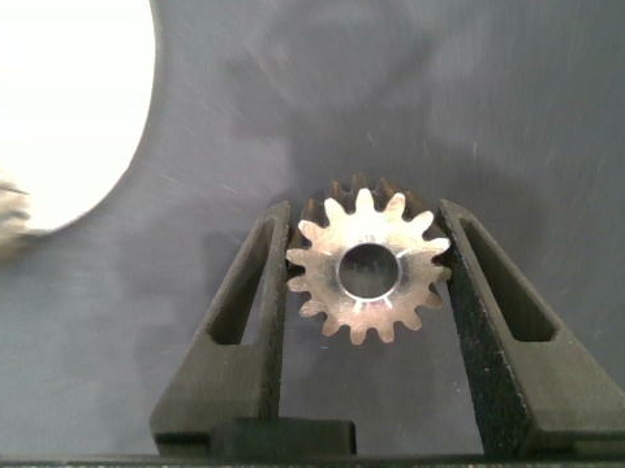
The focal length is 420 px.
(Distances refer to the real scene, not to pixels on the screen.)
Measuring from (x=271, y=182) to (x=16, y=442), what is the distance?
6.44 inches

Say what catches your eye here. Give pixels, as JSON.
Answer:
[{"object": "small silver toothed gear", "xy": [367, 269]}]

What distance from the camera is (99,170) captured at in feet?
0.441

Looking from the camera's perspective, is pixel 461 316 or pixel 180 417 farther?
pixel 461 316

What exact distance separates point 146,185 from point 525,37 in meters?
0.124

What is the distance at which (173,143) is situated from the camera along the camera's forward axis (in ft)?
0.443

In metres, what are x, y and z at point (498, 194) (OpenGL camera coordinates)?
(0.059, 0.013, -0.133)

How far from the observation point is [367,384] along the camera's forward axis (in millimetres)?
161

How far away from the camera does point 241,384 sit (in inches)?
2.72

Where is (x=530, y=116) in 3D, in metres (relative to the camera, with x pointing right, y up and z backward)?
(0.065, 0.035, -0.124)

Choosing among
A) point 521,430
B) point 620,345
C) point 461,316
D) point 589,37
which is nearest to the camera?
point 521,430

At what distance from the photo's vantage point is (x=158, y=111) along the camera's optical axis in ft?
0.432

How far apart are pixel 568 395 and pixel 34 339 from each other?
0.179 m

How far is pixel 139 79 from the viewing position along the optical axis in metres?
0.124

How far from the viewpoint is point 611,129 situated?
12.4 centimetres

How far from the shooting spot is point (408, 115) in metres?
0.127

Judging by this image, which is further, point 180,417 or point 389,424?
point 389,424

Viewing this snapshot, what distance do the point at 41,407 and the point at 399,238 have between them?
16.8 centimetres
